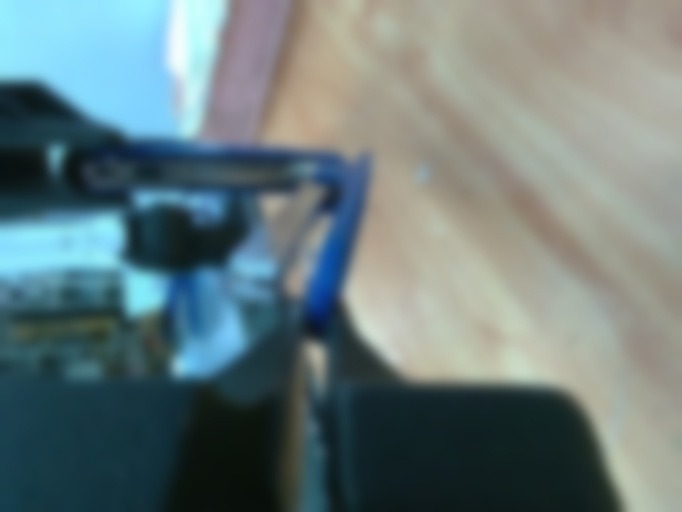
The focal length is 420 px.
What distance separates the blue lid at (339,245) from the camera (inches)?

5.4

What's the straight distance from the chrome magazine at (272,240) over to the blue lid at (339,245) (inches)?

1.0

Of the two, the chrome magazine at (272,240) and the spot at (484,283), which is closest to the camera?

chrome magazine at (272,240)

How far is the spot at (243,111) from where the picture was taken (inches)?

20.9

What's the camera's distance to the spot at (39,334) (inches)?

160.0

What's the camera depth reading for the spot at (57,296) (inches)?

155.5

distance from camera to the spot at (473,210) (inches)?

9.7

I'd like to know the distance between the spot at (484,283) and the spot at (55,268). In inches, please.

18.9

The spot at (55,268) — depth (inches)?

18.9

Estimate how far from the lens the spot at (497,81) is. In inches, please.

9.2

